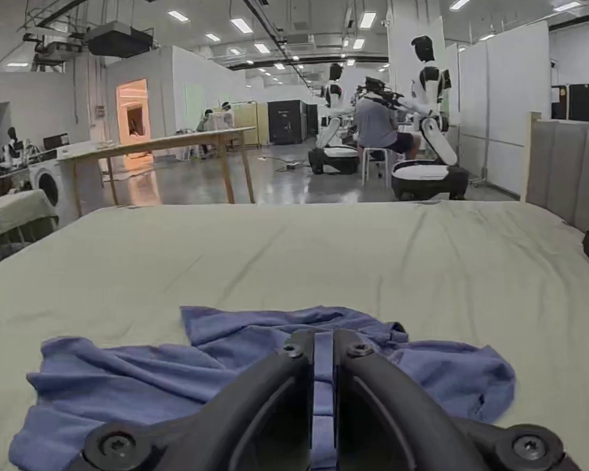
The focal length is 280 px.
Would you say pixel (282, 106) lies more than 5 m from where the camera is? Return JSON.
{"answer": true}
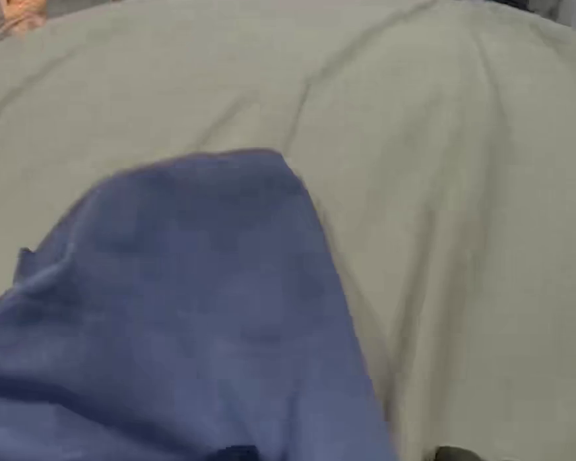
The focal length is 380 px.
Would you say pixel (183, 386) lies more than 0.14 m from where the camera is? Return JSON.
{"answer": false}
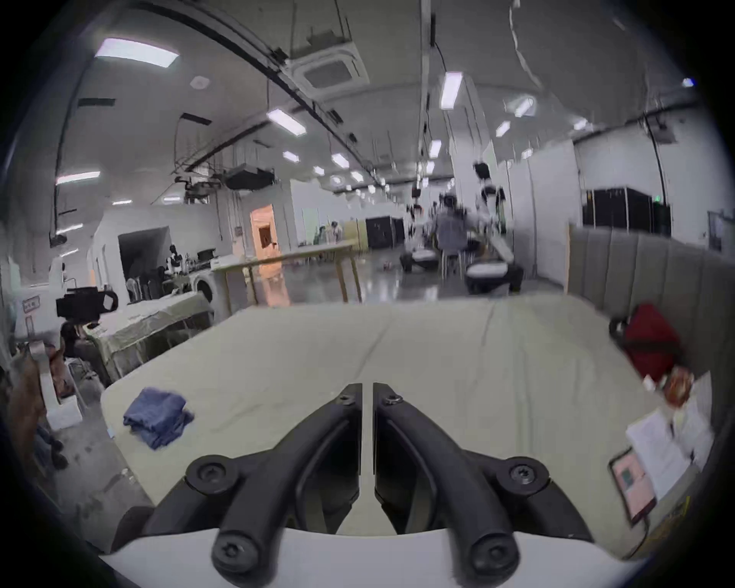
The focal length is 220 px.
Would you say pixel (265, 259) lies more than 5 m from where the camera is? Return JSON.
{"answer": false}
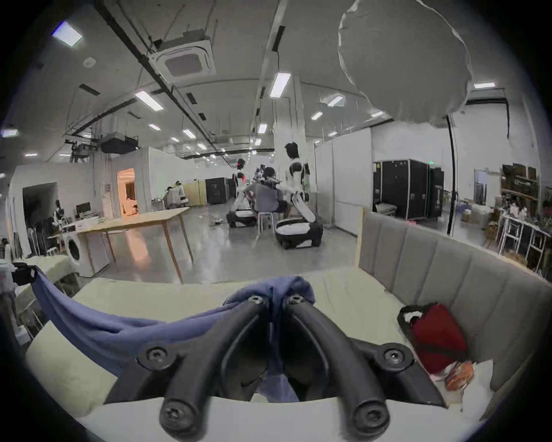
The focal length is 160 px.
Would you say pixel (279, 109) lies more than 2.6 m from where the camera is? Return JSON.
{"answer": true}
